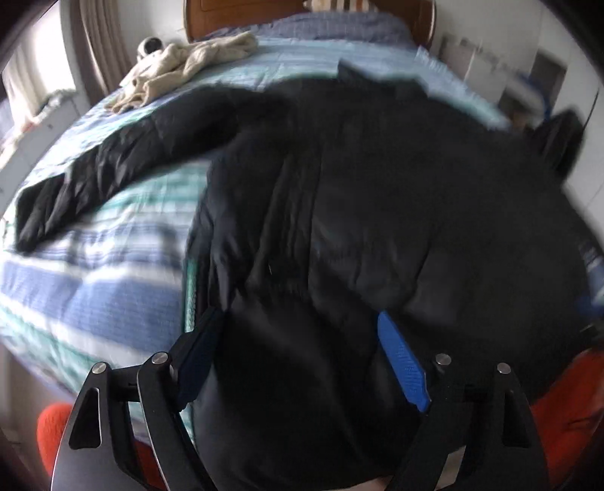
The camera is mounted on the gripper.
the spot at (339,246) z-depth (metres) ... 0.147
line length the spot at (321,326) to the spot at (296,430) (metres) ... 0.056
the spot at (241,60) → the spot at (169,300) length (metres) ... 0.789
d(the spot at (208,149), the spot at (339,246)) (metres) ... 0.191
